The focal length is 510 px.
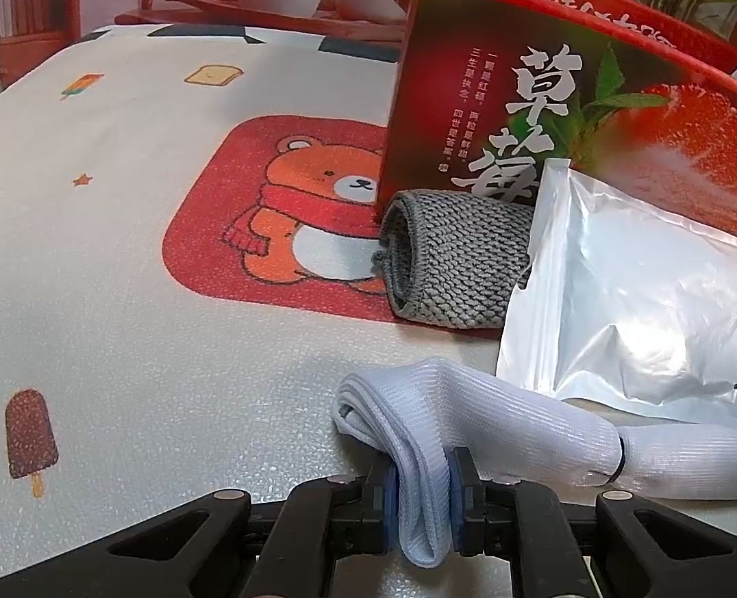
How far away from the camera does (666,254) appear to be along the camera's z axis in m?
0.207

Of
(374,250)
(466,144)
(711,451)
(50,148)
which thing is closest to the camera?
(711,451)

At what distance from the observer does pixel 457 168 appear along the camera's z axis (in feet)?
0.748

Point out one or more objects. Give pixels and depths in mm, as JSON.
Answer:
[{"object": "red strawberry-print box", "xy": [633, 100], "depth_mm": 188}, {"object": "rolled grey knit cloth", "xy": [455, 265], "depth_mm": 200}, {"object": "silvery white pouch", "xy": [639, 313], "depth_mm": 197}, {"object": "long white sock", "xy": [564, 430], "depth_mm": 143}]

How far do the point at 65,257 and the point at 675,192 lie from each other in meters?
0.297

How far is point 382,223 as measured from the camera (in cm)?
23.7

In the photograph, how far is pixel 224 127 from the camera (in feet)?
1.025

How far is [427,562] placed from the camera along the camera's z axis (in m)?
0.123

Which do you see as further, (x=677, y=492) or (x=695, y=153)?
(x=695, y=153)

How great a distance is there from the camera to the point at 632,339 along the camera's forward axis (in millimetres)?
193

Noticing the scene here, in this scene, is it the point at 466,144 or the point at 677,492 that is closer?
the point at 677,492

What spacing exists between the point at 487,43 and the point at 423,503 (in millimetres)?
172

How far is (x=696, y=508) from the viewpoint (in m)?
0.157

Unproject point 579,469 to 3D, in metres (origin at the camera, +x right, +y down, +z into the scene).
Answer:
(0.066, 0.053, 0.143)

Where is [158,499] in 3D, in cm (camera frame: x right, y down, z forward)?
(-6.9, 6.2, 14.4)

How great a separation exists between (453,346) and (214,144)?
0.644 feet

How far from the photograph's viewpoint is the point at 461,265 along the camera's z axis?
7.89 inches
